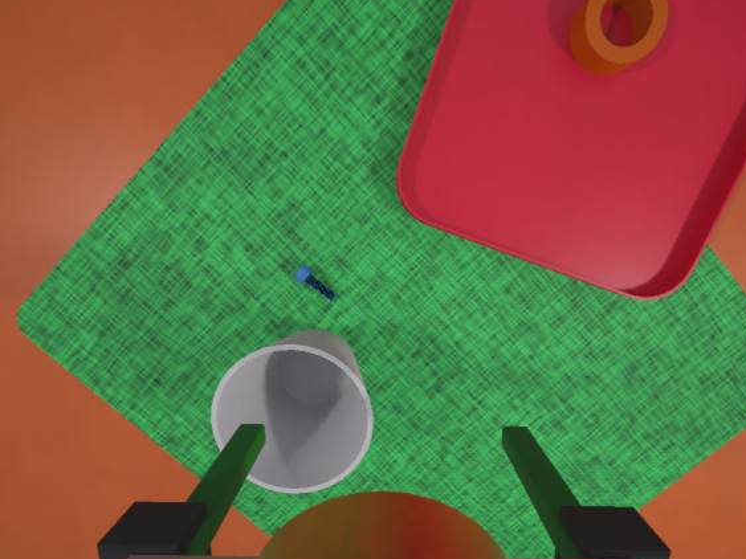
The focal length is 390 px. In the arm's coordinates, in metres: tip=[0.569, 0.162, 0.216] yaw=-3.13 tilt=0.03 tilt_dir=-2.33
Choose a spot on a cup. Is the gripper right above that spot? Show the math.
Cup: at (298, 411)
Going straight down, the gripper lands at: (379, 345)
Offset right in the picture ≈ -0.061 m
Offset up in the picture ≈ -0.046 m
Picture right, in the arm's axes = (cos(yaw), sin(yaw)) = (cos(-3.13), sin(-3.13)) = (-1.000, -0.012)
Picture up, in the arm's axes = (-sin(yaw), cos(yaw)) = (0.012, -1.000)
Move = offset right * picture right + offset up * picture up = -0.061 * (-1.000, -0.012) + (-0.046) * (0.012, -1.000) = (0.060, 0.047) m
Target = tip + move = (0.569, 0.162) + (0.060, 0.047) = (0.629, 0.209) m
Distance to move = sqrt(0.060^2 + 0.047^2) = 0.076 m
Lined up (within 0.02 m)? 0.076 >= 0.02, so no
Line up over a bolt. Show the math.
Bolt: at (316, 284)
Going straight down, the gripper lands at: (379, 345)
Offset right in the picture ≈ -0.046 m
Offset up in the picture ≈ 0.048 m
Picture right, in the arm's axes = (cos(yaw), sin(yaw)) = (cos(-3.13), sin(-3.13)) = (-1.000, -0.012)
Picture up, in the arm's axes = (-sin(yaw), cos(yaw)) = (0.012, -1.000)
Move = offset right * picture right + offset up * picture up = -0.046 * (-1.000, -0.012) + 0.048 * (0.012, -1.000) = (0.047, -0.047) m
Target = tip + move = (0.569, 0.162) + (0.047, -0.047) = (0.616, 0.115) m
Distance to move = sqrt(0.047^2 + (-0.047)^2) = 0.066 m
Lined up to begin with (within 0.02 m)? 0.066 >= 0.02, so no
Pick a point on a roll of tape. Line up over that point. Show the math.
Roll of tape: at (604, 53)
Going straight down, the gripper lands at: (379, 345)
Offset right in the picture ≈ 0.136 m
Offset up in the picture ≈ 0.192 m
Picture right, in the arm's axes = (cos(yaw), sin(yaw)) = (cos(-3.13), sin(-3.13)) = (-1.000, -0.012)
Picture up, in the arm's axes = (-sin(yaw), cos(yaw)) = (0.012, -1.000)
Move = offset right * picture right + offset up * picture up = 0.136 * (-1.000, -0.012) + 0.192 * (0.012, -1.000) = (-0.134, -0.194) m
Target = tip + move = (0.569, 0.162) + (-0.134, -0.194) = (0.435, -0.032) m
Distance to move = sqrt((-0.134)^2 + (-0.194)^2) = 0.236 m
Lined up to begin with (within 0.02 m)? 0.236 >= 0.02, so no
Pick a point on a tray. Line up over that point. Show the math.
Tray: at (595, 139)
Going straight down, the gripper lands at: (379, 345)
Offset right in the picture ≈ 0.147 m
Offset up in the picture ≈ 0.147 m
Picture right, in the arm's axes = (cos(yaw), sin(yaw)) = (cos(-3.13), sin(-3.13)) = (-1.000, -0.012)
Picture up, in the arm's axes = (-sin(yaw), cos(yaw)) = (0.012, -1.000)
Move = offset right * picture right + offset up * picture up = 0.147 * (-1.000, -0.012) + 0.147 * (0.012, -1.000) = (-0.145, -0.149) m
Target = tip + move = (0.569, 0.162) + (-0.145, -0.149) = (0.424, 0.013) m
Distance to move = sqrt((-0.145)^2 + (-0.149)^2) = 0.208 m
Lined up to begin with (within 0.02 m)? 0.208 >= 0.02, so no
